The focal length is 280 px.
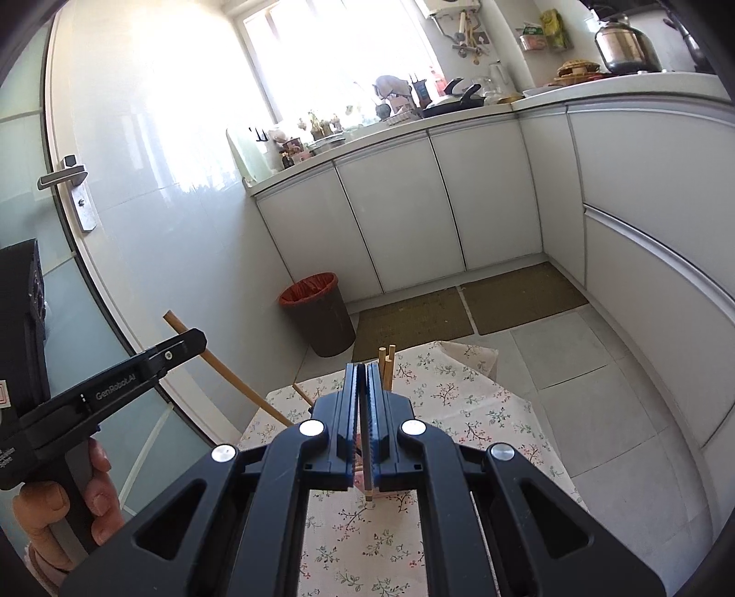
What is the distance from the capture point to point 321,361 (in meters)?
1.21

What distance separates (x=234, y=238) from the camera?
3.208 feet

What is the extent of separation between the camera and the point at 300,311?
3.578 feet

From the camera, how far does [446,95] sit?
1.05 meters

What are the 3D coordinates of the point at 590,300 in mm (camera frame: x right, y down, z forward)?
(875, -11, 830)

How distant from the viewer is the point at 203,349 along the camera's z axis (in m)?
0.18

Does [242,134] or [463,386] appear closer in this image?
[463,386]

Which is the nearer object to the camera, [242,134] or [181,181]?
[181,181]

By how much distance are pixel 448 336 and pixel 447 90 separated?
3.778 ft

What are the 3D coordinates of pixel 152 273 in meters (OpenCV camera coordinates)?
(-0.554, -0.080, 0.594)

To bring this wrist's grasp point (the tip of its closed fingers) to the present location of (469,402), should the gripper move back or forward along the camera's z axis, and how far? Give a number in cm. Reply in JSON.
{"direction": "forward", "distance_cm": 34.5}

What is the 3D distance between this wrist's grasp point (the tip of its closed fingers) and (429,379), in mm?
458

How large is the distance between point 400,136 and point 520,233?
2.199 ft

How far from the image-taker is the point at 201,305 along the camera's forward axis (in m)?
0.76

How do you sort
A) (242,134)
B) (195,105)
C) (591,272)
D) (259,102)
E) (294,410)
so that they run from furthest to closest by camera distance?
(259,102), (242,134), (195,105), (591,272), (294,410)

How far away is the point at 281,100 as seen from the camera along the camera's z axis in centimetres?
144.1

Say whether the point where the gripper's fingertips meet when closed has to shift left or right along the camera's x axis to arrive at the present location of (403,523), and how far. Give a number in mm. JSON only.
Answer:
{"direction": "right", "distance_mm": 58}

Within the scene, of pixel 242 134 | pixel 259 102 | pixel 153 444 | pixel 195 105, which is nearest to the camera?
pixel 153 444

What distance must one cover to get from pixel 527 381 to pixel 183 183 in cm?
125.8

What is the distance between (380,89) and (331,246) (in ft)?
2.76

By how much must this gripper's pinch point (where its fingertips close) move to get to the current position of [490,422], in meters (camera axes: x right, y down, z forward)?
(0.215, 0.164, 0.283)

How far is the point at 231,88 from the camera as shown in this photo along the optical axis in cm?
106.1

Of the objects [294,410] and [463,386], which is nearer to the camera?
[463,386]

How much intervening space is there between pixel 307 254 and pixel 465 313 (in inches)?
29.37

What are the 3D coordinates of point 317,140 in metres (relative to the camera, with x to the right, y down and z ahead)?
(-0.272, -0.977, 1.481)

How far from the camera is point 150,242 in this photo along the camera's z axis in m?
0.60

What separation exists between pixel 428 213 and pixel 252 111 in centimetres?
117.5
